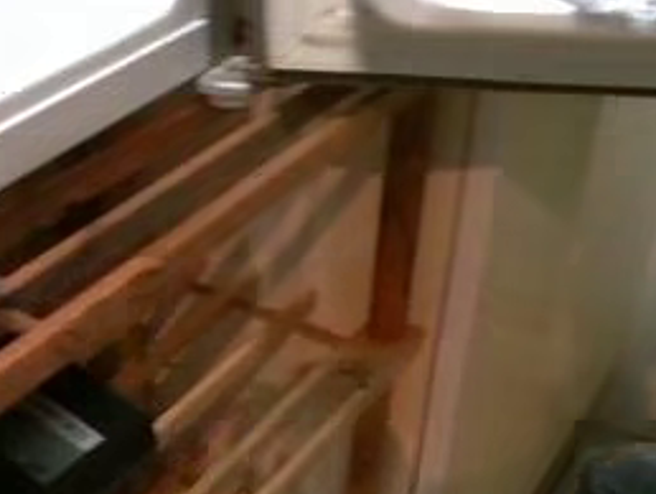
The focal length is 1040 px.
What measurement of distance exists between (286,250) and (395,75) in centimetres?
10.9

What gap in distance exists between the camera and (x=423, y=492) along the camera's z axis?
72.4 centimetres

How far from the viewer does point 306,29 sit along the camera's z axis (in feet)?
1.422

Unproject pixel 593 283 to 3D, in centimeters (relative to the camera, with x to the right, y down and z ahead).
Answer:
(19.7, 3.1, 81.2)

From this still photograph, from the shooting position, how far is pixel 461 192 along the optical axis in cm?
60.1

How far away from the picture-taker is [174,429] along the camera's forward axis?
17.64 inches

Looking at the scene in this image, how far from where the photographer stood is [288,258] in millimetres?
513

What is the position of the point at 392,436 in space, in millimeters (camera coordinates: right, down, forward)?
(43, 132, 709)

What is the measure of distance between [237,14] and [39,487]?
0.209 meters

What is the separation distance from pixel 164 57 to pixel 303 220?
12.3 cm

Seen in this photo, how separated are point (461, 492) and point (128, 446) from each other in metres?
0.415

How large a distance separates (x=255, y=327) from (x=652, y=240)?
0.467m

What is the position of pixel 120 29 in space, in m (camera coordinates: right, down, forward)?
(-0.082, -0.084, 0.406)

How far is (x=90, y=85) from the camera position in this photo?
37.8cm

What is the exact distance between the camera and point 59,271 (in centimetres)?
33.1

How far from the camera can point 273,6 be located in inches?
16.81

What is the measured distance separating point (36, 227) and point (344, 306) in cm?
27.5

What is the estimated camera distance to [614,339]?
90.4 centimetres
